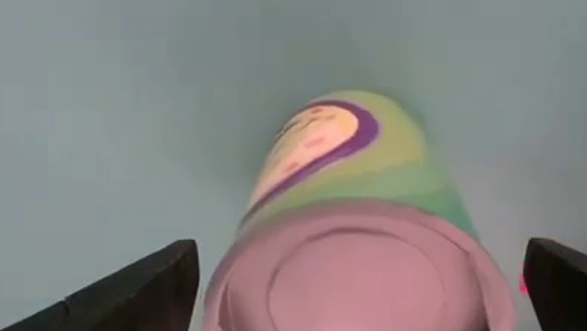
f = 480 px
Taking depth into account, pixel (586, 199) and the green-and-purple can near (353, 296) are 0.112 m apart.
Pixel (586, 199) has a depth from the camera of 0.164 m.
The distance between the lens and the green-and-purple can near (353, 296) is 0.102 m.
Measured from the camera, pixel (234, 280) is 0.099 m away.
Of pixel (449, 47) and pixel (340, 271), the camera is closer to pixel (340, 271).
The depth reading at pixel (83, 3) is 0.162 m.
